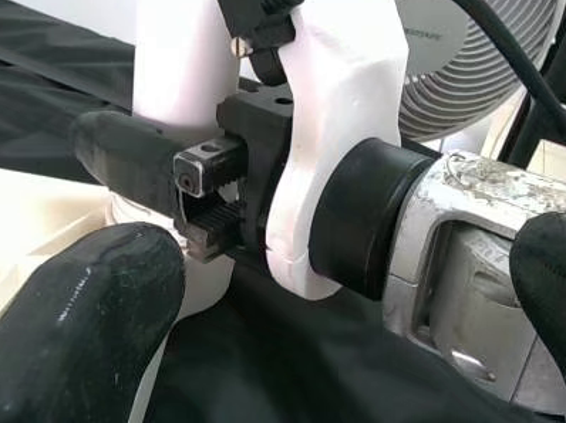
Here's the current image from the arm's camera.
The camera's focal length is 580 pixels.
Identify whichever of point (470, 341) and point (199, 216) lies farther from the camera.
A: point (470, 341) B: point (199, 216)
B
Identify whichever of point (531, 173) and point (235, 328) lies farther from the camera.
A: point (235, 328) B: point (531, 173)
A
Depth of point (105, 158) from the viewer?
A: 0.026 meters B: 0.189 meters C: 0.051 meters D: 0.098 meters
B
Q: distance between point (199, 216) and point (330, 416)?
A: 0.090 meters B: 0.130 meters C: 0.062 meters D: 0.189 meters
A
